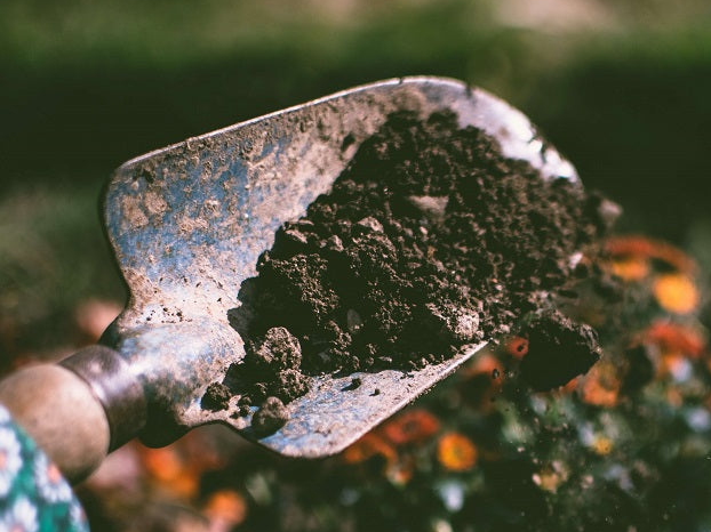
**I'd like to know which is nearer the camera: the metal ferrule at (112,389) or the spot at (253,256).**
the metal ferrule at (112,389)

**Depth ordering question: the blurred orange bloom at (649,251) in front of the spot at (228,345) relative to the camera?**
no

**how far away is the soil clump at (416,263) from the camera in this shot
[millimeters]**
394mm

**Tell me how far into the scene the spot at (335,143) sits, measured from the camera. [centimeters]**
42.6cm

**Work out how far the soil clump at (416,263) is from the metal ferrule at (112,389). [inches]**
4.5in

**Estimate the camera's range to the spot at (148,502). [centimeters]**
49.5cm

